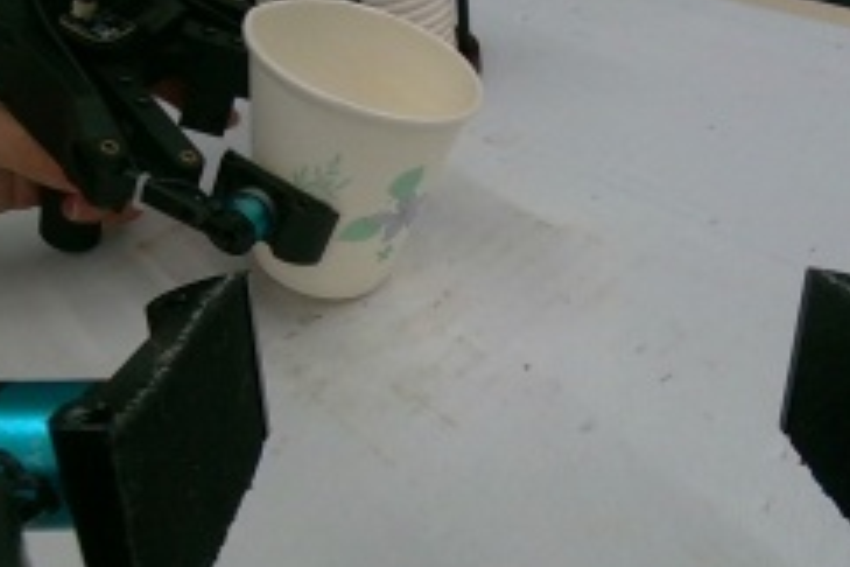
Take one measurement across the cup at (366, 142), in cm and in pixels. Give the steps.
Actual size ~ 9.6 cm
Opposite edges: (358, 4), (375, 284)
Size in pixels = sqrt((375 - 358)**2 + (284 - 4)**2) = 281 px
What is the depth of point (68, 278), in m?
0.309
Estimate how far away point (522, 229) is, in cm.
30.3
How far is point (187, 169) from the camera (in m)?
0.227
